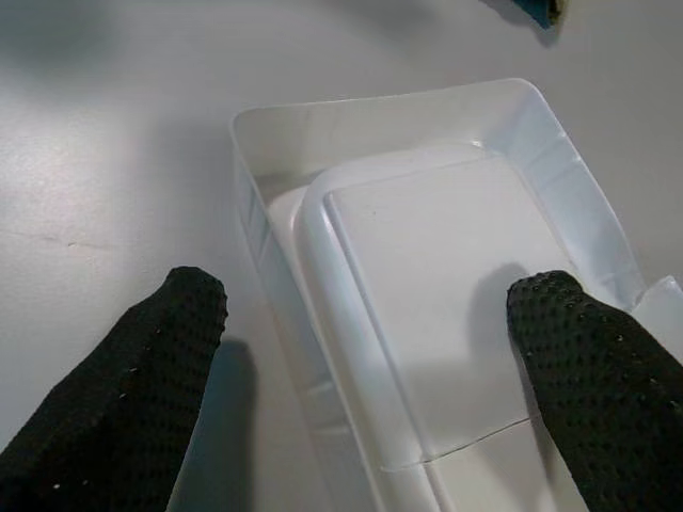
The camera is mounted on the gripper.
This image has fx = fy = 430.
<question>Can you tell how far pixel (x=22, y=334) is from the camera?</question>
<answer>10.1 centimetres</answer>
<question>Which of pixel (x=65, y=337) and pixel (x=303, y=75) is at the front, depth-wise?</question>
<answer>pixel (x=65, y=337)</answer>
<question>Which of pixel (x=430, y=281) and pixel (x=241, y=207) is at the front, depth-wise?</question>
<answer>pixel (x=430, y=281)</answer>
<question>Identify whichever of pixel (x=105, y=26) and pixel (x=80, y=210) lies farther from the camera.</question>
<answer>pixel (x=105, y=26)</answer>
